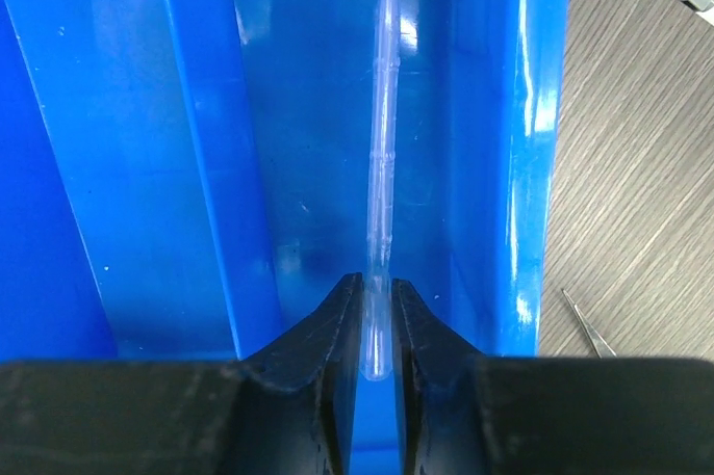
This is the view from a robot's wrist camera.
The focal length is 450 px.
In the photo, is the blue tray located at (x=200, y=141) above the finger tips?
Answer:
yes
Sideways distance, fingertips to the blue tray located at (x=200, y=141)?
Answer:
1.9 in to the left
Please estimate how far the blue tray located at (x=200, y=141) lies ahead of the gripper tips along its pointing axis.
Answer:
0.7 in
